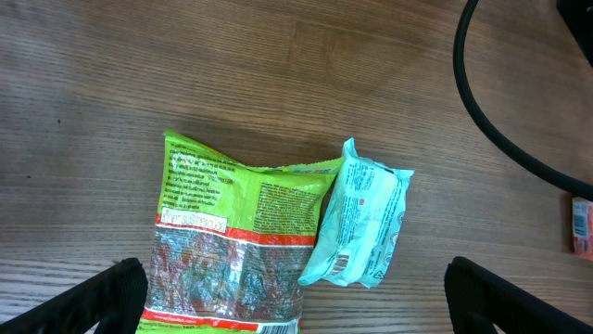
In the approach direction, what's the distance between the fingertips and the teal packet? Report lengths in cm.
13.3 cm

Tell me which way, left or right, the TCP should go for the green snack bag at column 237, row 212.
Left

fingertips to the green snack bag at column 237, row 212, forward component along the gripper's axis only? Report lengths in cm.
12.0 cm

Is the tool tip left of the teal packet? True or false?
True

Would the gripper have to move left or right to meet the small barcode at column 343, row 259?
Right

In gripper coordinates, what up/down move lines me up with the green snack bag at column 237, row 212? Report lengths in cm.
5.9 cm down

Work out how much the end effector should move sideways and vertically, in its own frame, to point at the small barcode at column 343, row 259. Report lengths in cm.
3.8 cm right, 10.3 cm down

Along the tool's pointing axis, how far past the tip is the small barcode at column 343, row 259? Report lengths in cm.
11.7 cm

